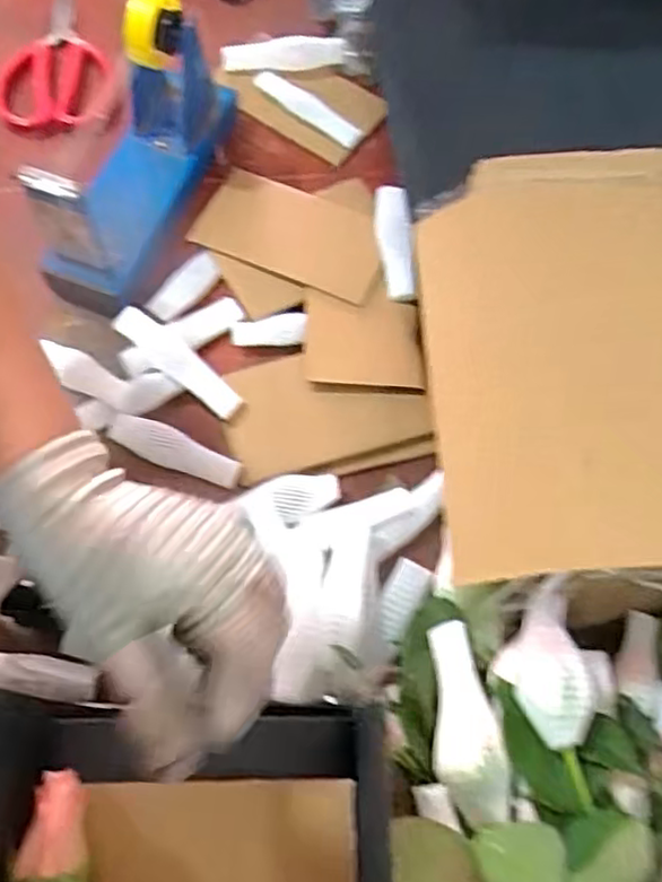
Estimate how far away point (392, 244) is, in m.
0.536
